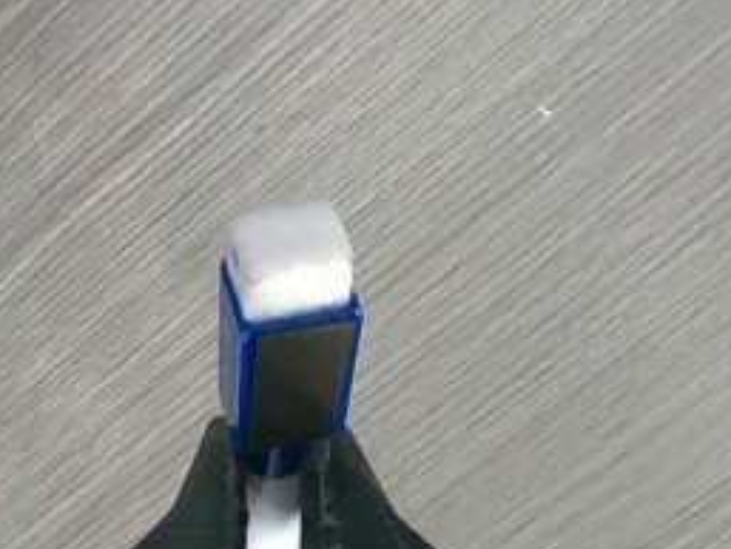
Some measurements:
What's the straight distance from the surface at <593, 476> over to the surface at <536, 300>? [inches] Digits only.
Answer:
2.5
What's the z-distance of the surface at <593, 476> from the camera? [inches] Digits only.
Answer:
11.7
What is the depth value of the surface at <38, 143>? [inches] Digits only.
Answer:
8.3
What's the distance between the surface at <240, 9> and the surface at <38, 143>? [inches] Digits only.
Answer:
1.8
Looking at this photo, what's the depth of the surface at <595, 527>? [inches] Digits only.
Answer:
12.2
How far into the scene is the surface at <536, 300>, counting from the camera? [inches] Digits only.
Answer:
10.3
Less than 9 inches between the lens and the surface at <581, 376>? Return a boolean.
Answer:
False
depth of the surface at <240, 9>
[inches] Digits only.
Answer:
8.2
